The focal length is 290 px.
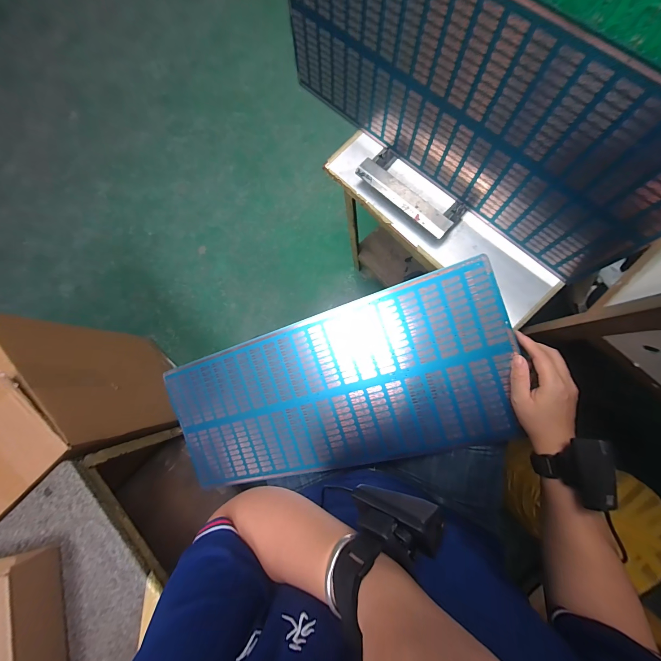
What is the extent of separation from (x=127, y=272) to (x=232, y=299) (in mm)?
475

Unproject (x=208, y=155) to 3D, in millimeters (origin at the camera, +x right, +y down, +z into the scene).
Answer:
(-489, -703, 1154)

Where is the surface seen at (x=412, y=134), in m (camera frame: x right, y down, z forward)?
(0.132, -0.318, 0.465)

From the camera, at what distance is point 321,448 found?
490 millimetres

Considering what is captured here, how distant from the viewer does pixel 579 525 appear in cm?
31.7

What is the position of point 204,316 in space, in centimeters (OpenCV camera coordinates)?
(-46.9, -5.3, 107.2)

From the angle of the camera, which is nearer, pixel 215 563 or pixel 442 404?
pixel 215 563

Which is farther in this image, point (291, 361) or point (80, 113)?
point (80, 113)

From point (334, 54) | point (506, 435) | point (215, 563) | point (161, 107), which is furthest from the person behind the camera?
point (161, 107)

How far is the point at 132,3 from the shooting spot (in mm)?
1278

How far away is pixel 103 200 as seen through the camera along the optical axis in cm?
118.6

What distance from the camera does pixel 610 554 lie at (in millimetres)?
305

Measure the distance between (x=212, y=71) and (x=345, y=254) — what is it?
0.98 meters

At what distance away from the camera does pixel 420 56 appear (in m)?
0.37

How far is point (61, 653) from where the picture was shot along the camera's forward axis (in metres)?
0.48

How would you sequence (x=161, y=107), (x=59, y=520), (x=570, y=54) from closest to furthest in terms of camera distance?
(x=570, y=54) < (x=59, y=520) < (x=161, y=107)

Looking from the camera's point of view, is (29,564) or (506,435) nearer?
(506,435)

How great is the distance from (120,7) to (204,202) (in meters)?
1.04

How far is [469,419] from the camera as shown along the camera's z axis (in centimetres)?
40.9

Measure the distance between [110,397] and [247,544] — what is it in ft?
2.12

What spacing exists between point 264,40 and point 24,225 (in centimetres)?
129.9

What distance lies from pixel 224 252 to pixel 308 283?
35.1 centimetres

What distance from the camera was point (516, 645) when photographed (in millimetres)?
206
